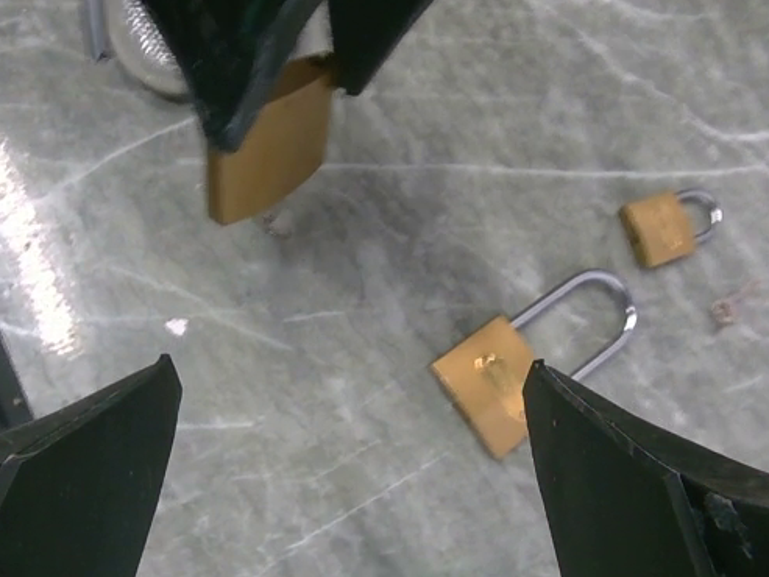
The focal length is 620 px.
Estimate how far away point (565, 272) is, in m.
0.33
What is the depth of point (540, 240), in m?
0.33
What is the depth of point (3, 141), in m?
0.29
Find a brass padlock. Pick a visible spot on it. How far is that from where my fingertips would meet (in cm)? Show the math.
Where the fingertips would meet: pixel (348, 381), depth ≈ 14.9 cm
Brass padlock: pixel (662, 234), depth ≈ 32.9 cm
Ahead = object depth - fingertip depth = 32.9 - 14.9 = 18.0 cm
Right of the fingertips ≈ 16.2 cm
Down from the fingertips ≈ -5.7 cm
Total distance = √(ahead² + right² + down²) = √(18.0² + 16.2² + (-5.7)²) = 24.9 cm
